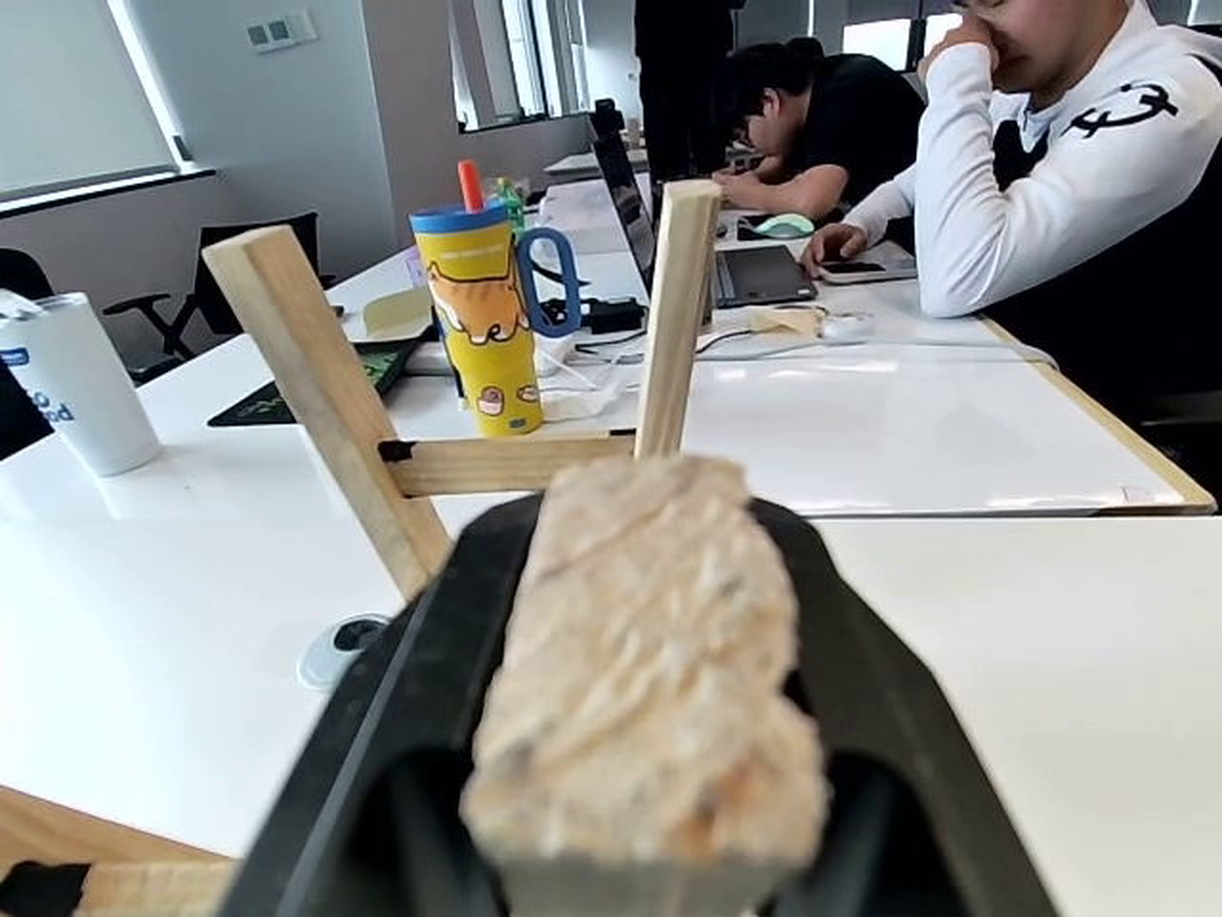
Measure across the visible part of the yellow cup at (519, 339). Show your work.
True size ≈ 19.1 cm
Edges: (483, 210), (541, 414)
Size in the image = √((541 - 483)² + (414 - 210)²) = 212 px
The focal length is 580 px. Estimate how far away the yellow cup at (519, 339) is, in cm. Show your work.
Depth = focal length × true size / size in the image = 580 × 19.1 / 212 = 52.3 cm
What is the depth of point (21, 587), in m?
0.447
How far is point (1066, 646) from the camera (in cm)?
30.0
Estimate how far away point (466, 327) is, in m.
0.510
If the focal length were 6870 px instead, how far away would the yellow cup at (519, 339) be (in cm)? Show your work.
Depth = focal length × true size / size in the image = 6870 × 19.1 / 212 = 618.9 cm
